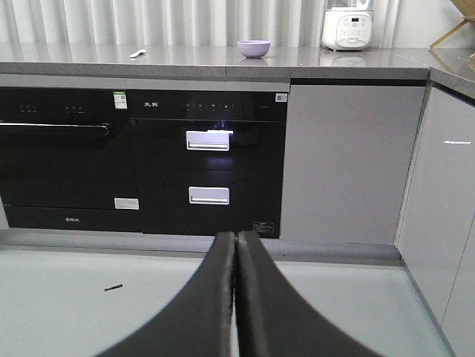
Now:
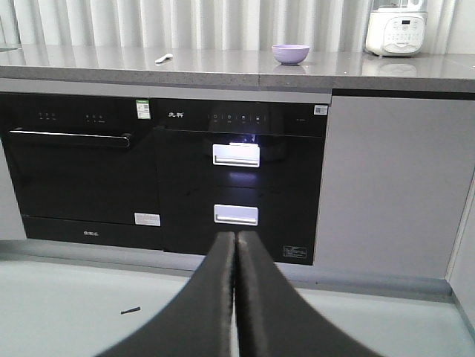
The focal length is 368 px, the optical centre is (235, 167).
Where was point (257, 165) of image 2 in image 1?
[227, 149]
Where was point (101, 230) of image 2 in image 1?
[82, 216]
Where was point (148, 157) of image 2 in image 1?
[126, 144]
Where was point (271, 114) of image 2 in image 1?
[238, 102]
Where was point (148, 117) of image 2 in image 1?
[125, 107]
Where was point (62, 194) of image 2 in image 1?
[44, 183]
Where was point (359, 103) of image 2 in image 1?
[314, 90]
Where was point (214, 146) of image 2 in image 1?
[187, 132]
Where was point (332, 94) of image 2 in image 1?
[291, 83]
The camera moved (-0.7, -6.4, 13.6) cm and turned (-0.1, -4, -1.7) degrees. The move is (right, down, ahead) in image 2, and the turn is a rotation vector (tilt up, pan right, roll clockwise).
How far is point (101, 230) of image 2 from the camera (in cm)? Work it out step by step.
Same point in image 1: (82, 216)
Lens distortion: small
Without the rotation = (82, 216) rotated by (0.1, 4, 1.7) degrees = (110, 210)
Disparity in y = 210 - 230 = -20 px
Pixels from centre = 210 - 167 = 43 px
Depth = (focal length * move down - pixels from centre * move ahead) / disparity = (368 * (-6.4) - 43 * 13.6) / (-20) = (-2355.2 - 584.8) / (-20) = -2940 / (-20) = 147.0 cm
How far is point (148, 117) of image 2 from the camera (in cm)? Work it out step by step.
Same point in image 1: (125, 107)
Lens distortion: small
Without the rotation = (125, 107) rotated by (0.1, 4, 1.7) degrees = (154, 105)
Disparity in y = 105 - 117 = -12 px
Pixels from centre = 105 - 167 = -62 px
Depth = (focal length * move down - pixels from centre * move ahead) / disparity = (368 * (-6.4) - (-62) * 13.6) / (-12) = (-2355.2 - (-843.2)) / (-12) = -1512 / (-12) = 126.0 cm
